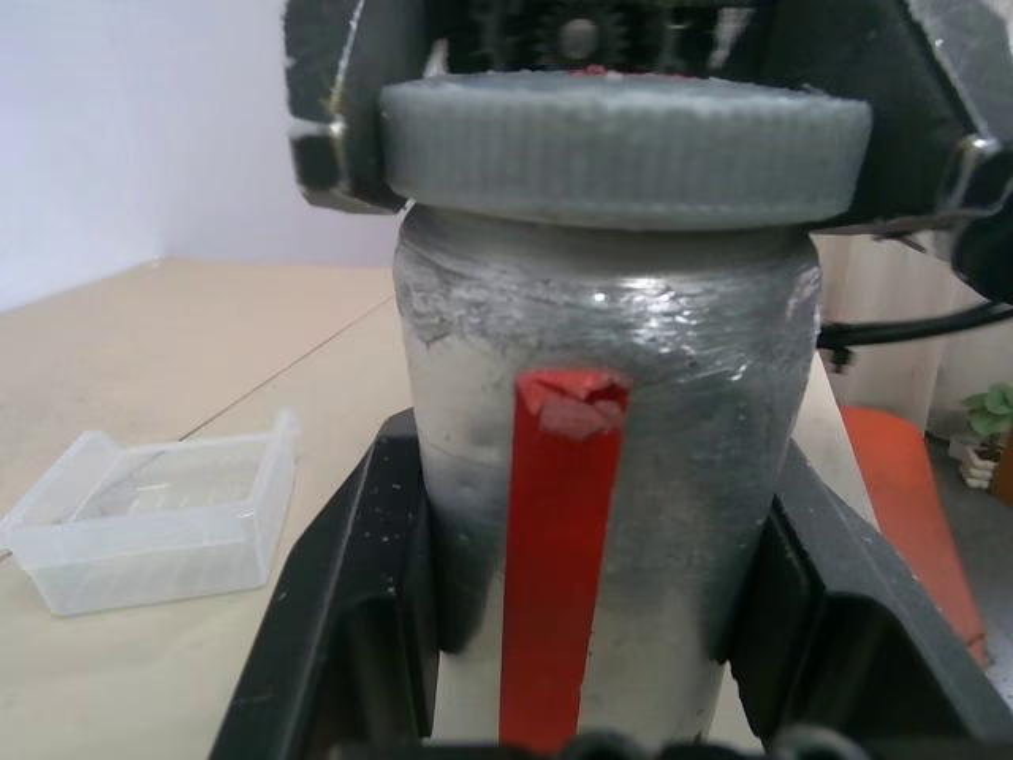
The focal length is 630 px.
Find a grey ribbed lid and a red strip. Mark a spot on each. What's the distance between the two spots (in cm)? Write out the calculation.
Grey ribbed lid: at (676, 138), depth ≈ 5.0 cm
Red strip: at (567, 494), depth ≈ 5.6 cm
Offset across the image ≈ 3.1 cm
Depth offset = 5.6 - 5.0 = 0.6 cm
Straight-line distance = √(offset across the image² + depth offset²) = √(3.1² + 0.6²) = 3.2 cm
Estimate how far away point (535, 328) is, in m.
0.055
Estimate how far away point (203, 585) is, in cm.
25.6
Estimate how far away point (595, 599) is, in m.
0.061
